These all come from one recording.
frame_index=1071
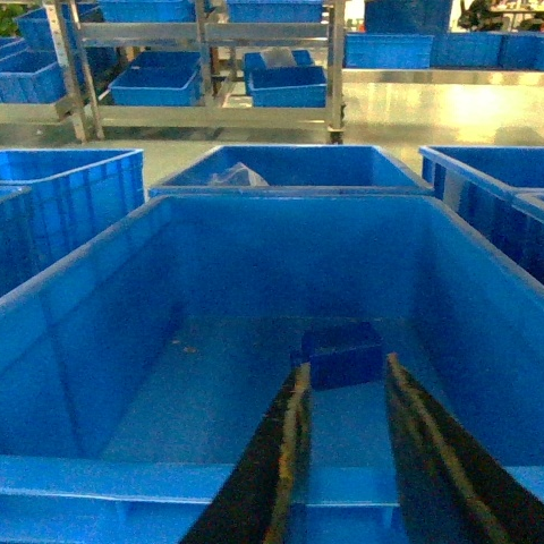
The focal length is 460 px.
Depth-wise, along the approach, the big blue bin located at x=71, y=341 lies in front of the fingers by 168 millimetres.
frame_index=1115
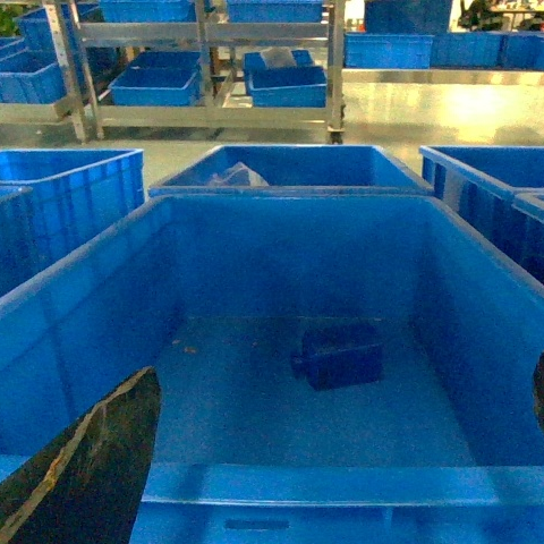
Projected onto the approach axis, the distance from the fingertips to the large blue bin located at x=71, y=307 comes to 182 millimetres.
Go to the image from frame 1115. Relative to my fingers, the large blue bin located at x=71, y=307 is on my left.
